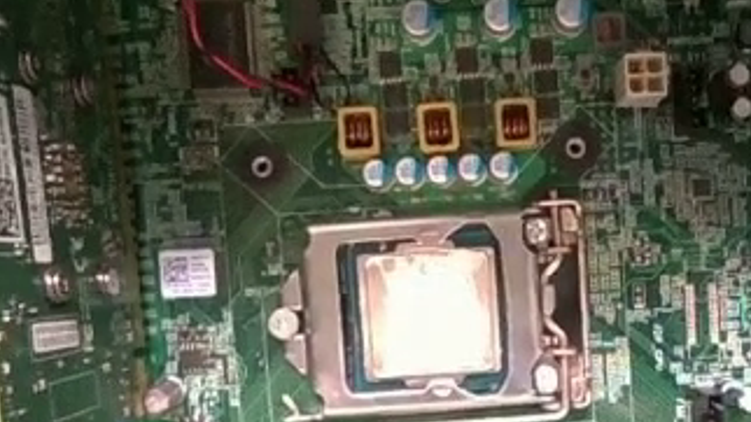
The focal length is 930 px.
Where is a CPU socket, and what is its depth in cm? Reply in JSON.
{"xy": [451, 313], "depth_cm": 21.9}
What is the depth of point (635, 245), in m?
0.225
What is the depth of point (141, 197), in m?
0.219
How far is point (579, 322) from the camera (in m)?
0.224
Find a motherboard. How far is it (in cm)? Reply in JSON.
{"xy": [323, 213], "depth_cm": 22.1}
